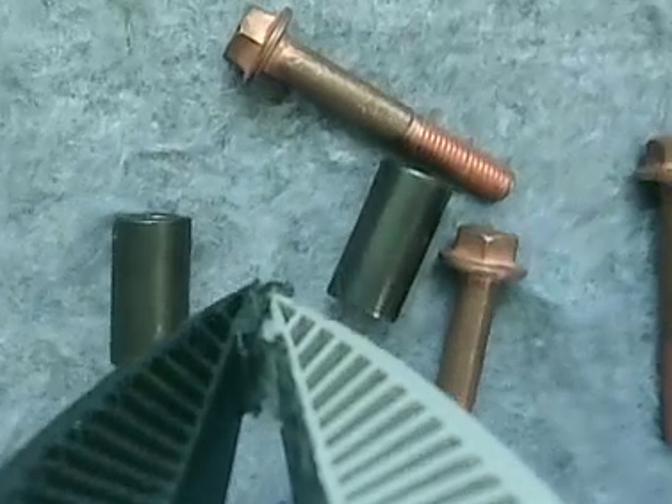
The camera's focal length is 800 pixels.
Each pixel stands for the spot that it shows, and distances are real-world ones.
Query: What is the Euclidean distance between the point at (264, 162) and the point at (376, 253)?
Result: It's about 0.036 m.
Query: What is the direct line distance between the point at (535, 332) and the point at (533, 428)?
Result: That's roughly 0.024 m.
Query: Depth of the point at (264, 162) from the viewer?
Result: About 0.194 m from the camera.
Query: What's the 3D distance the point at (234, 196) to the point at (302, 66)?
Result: Straight line: 0.036 m.
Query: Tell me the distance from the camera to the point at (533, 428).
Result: Depth: 0.206 m.
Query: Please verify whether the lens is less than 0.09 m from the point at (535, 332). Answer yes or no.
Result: no
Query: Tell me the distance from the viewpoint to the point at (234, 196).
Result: Around 0.193 m.
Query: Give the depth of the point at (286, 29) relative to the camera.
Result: It's 0.180 m away.
